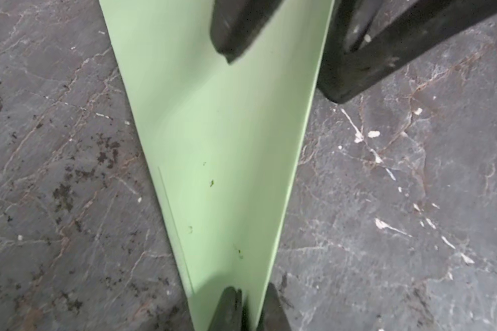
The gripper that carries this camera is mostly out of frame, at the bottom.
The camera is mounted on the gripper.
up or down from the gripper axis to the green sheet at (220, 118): up
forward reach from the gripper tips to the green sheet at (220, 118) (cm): 5.9
